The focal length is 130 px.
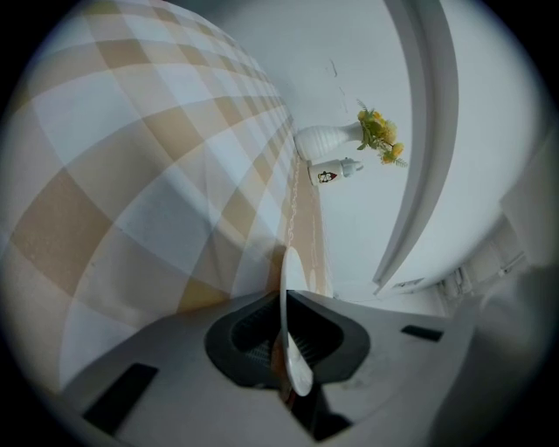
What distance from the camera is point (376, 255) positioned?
119.4cm

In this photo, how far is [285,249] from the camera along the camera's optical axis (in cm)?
16.2

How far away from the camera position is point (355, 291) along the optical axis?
209.7 cm

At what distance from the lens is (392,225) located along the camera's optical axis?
0.87 m

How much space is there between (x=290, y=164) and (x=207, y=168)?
0.712 ft

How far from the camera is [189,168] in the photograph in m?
0.06

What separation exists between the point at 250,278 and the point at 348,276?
187.5 centimetres

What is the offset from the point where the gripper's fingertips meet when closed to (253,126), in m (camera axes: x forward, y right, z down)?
(0.025, -0.040, -0.171)

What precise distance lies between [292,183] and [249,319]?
222 mm

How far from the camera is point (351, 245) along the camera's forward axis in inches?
43.08

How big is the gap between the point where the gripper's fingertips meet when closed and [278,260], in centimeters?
4.0

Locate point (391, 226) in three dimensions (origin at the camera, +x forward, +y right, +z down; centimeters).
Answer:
(87.7, 88.6, 1.7)

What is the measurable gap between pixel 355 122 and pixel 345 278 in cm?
185.8

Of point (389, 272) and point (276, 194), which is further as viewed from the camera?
point (389, 272)

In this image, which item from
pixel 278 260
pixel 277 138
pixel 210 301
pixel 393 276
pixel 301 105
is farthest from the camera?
pixel 393 276

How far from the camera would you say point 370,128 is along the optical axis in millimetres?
269

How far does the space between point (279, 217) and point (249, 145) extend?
0.09 metres

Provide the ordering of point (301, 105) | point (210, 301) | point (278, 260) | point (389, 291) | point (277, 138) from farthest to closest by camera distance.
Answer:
point (389, 291) → point (301, 105) → point (277, 138) → point (278, 260) → point (210, 301)

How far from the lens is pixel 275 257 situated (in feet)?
0.47

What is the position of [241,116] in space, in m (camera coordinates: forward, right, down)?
(0.113, -0.041, -0.113)

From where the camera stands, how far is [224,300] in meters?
0.08

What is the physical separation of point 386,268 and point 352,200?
1324 mm

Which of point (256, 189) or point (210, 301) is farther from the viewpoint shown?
point (256, 189)

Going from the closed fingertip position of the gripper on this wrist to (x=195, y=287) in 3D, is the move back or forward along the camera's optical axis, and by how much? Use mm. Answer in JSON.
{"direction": "back", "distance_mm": 54}

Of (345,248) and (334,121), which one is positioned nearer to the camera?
(334,121)

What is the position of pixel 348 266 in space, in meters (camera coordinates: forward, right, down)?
(1.388, 0.772, 0.488)

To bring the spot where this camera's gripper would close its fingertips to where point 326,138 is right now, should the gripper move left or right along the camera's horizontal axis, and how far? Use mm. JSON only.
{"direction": "right", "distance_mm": 119}
